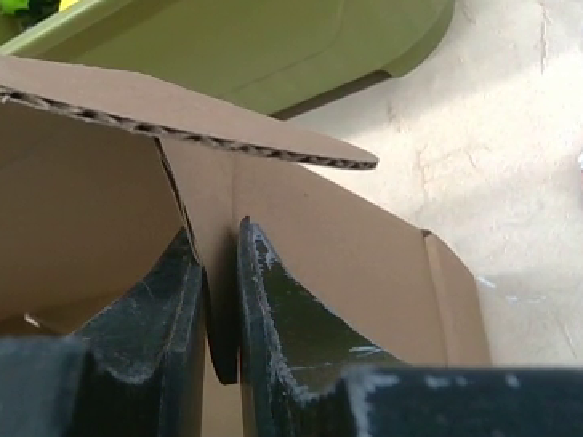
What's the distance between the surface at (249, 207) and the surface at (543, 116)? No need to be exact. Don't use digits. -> Nine inches.
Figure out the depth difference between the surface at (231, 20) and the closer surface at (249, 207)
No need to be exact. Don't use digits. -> Seven inches.
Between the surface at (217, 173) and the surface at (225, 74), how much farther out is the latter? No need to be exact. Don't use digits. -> Nine inches.
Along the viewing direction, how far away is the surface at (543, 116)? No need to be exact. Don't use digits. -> Thirteen inches.
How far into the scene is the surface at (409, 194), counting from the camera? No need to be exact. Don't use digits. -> Fourteen inches.
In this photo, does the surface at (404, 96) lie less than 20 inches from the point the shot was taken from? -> Yes.
